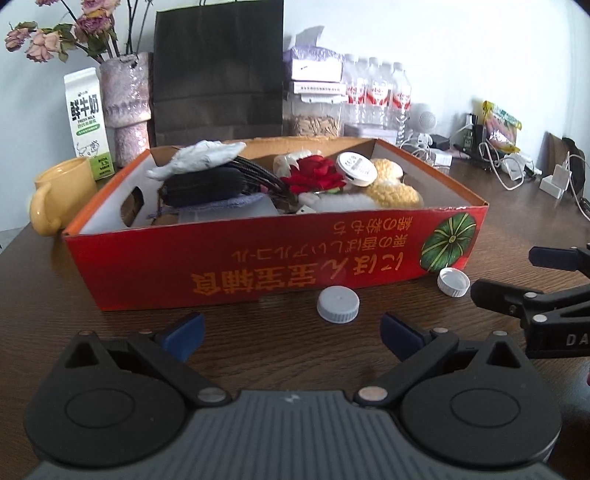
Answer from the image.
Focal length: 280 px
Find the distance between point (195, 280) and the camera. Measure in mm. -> 172 mm
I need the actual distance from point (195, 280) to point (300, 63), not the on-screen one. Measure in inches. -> 17.1 in
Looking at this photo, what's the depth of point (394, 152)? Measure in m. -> 0.330 m
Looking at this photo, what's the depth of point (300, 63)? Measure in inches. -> 16.3 in
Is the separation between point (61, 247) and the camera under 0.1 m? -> no
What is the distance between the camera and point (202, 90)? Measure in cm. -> 44.2 cm
